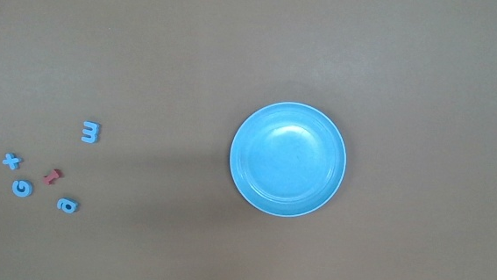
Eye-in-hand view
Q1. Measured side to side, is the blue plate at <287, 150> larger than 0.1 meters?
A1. Yes

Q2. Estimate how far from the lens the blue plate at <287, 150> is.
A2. 0.597 meters

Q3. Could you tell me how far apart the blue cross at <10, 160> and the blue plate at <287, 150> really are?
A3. 0.503 meters

